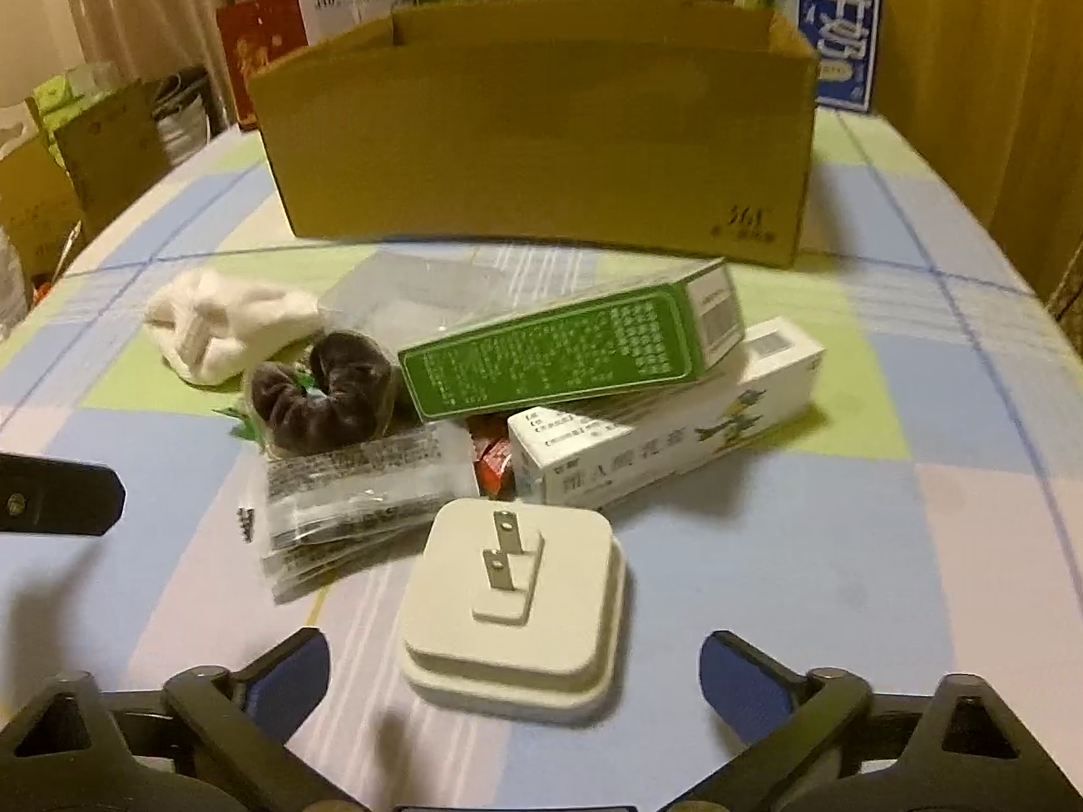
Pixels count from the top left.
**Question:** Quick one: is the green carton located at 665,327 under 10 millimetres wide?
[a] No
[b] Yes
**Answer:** a

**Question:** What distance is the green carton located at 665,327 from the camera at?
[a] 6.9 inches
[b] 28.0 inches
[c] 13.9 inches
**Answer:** a

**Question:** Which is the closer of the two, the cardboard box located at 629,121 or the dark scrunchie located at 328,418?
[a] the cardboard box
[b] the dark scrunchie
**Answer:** b

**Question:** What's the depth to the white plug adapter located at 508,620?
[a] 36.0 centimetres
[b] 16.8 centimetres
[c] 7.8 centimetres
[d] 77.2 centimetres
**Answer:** b

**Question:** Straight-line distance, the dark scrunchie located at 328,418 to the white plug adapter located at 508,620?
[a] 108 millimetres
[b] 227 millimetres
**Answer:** a

